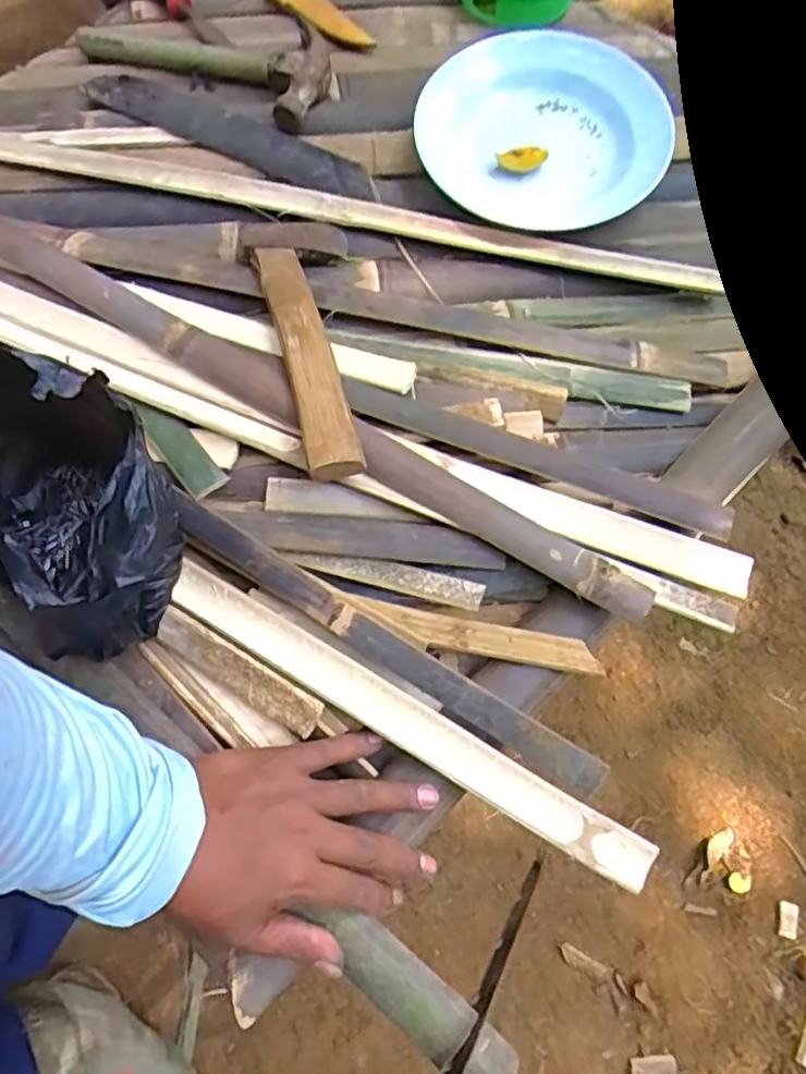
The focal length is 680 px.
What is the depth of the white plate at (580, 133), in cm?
59.5
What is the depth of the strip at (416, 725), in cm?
42.5
